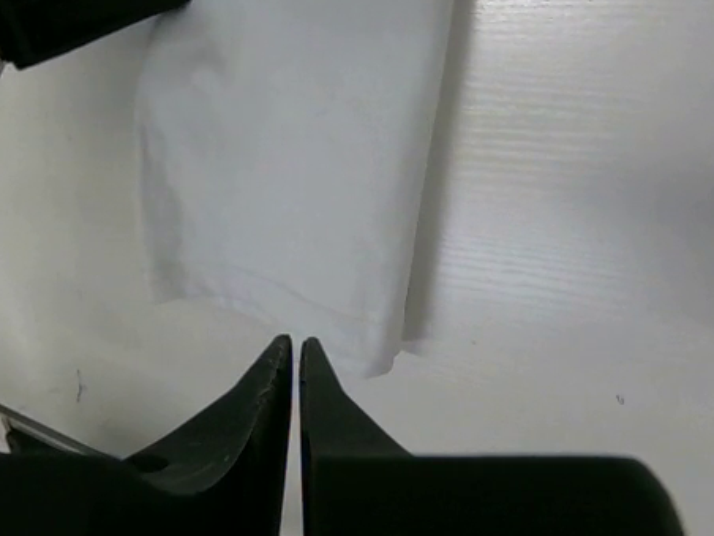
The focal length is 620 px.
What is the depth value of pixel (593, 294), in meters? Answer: About 0.264 meters.
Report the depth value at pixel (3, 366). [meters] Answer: The depth is 0.580 meters.
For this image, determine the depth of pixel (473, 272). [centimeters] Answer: About 28.7 centimeters.
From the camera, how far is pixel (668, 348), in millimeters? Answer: The camera is 258 millimeters from pixel (668, 348).
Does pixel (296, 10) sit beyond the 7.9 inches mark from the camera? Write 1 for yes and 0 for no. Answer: 1
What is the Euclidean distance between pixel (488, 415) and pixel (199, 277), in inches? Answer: About 7.2 inches, straight-line.
